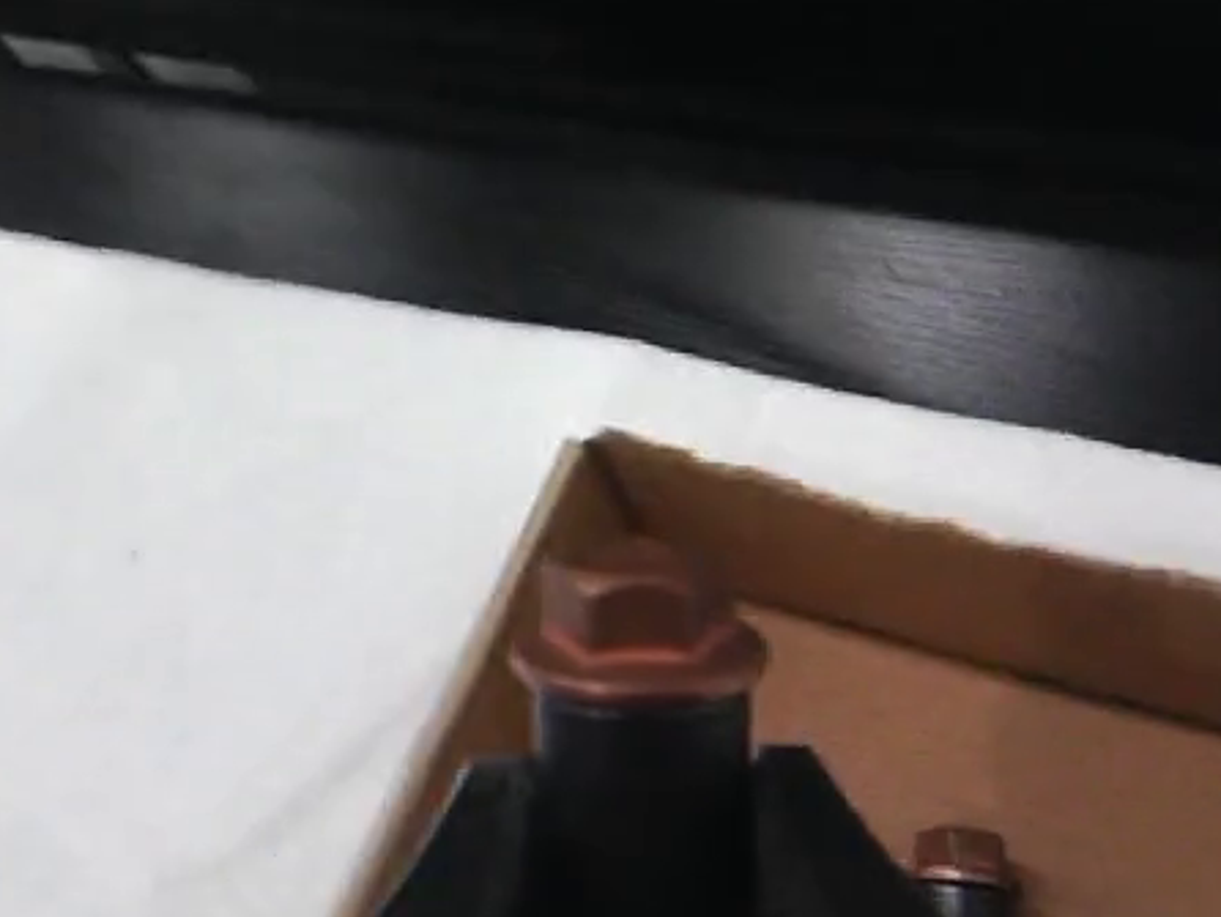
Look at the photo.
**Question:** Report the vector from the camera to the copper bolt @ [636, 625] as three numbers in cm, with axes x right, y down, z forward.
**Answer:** (0.0, 1.0, 10.5)

